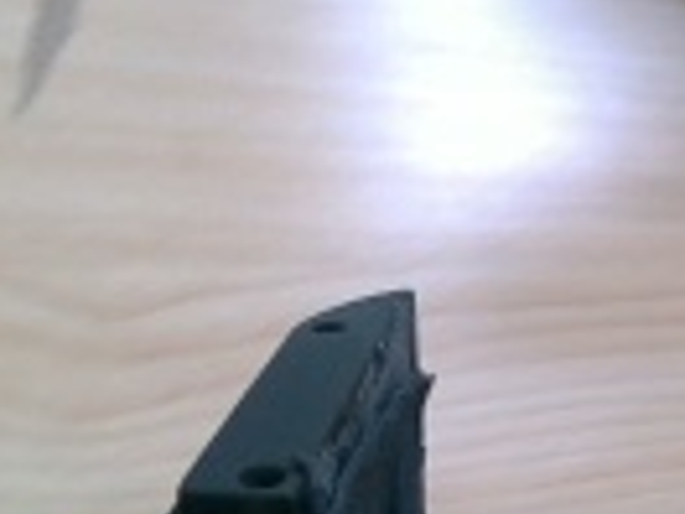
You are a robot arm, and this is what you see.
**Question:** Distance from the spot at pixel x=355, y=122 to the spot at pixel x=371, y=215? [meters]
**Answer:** 0.037 m.

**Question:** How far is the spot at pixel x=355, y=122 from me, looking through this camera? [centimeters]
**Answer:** 27.7 cm.

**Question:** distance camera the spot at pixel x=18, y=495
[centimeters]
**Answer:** 18.6 cm.

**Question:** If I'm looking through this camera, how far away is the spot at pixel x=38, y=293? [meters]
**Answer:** 0.223 m.

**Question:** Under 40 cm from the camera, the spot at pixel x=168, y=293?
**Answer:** Yep.

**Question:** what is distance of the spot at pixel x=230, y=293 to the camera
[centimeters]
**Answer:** 22.7 cm.

